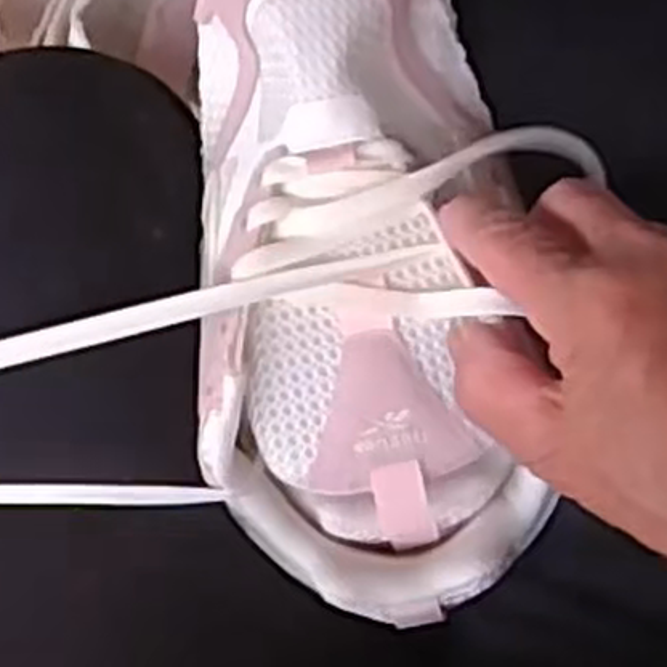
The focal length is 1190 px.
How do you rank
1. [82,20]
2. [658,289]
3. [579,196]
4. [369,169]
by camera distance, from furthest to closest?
[82,20]
[369,169]
[579,196]
[658,289]

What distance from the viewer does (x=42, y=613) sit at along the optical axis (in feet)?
1.19

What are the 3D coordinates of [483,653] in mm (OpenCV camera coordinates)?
(49, 104, 380)

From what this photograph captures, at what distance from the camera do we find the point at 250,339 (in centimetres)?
36.2

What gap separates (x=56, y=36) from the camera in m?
0.62

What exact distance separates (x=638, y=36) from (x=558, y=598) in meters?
0.19

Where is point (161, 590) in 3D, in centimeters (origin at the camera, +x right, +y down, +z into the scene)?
(-5.4, 8.0, 37.0)

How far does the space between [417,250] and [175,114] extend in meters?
0.11

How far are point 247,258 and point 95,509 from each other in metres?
0.09

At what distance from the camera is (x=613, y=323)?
0.938 feet

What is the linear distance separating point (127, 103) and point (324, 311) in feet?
0.34

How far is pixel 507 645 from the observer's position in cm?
37.6

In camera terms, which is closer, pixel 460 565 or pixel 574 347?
pixel 574 347

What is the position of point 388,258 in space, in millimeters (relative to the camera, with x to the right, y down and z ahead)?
(17, -22, 359)

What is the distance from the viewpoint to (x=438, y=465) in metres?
0.36

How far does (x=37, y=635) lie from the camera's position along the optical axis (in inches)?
14.18

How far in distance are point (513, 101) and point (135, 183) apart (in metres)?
0.13

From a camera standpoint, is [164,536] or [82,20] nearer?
[164,536]

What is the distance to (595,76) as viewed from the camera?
0.41m

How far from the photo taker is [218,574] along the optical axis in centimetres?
37.4

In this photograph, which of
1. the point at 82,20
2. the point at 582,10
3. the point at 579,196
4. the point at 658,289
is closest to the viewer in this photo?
the point at 658,289

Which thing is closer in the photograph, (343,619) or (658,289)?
(658,289)
